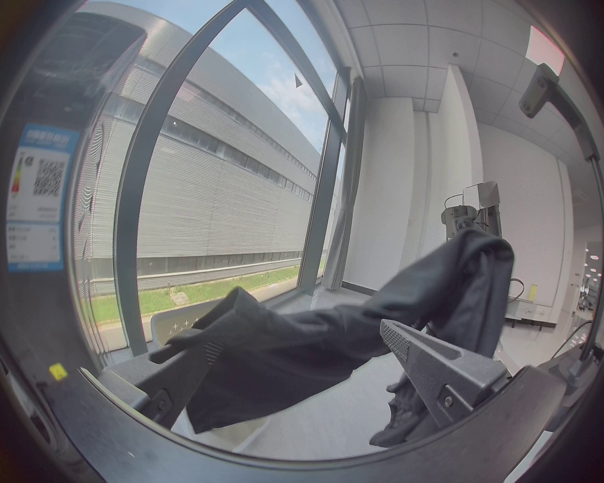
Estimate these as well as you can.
Given the surface at column 267, row 179 and the surface at column 306, row 136, the farther one from the lens is the surface at column 306, row 136.
Given the surface at column 150, row 228 and the surface at column 341, row 140, the farther one from the lens is the surface at column 341, row 140.
Given the surface at column 207, row 260 and the surface at column 262, row 250, the farther one from the lens is the surface at column 262, row 250.
